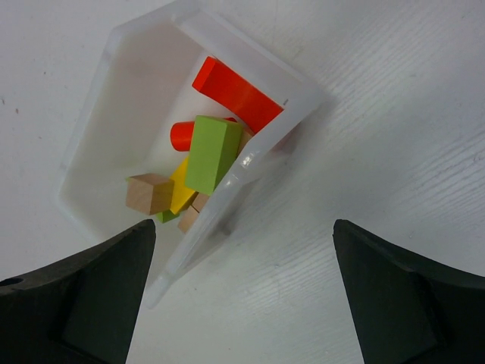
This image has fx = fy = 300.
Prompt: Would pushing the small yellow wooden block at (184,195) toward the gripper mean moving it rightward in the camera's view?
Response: yes

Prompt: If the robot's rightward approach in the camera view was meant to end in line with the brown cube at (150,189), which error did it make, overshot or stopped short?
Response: overshot

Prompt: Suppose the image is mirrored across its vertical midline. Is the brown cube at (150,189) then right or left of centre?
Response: right

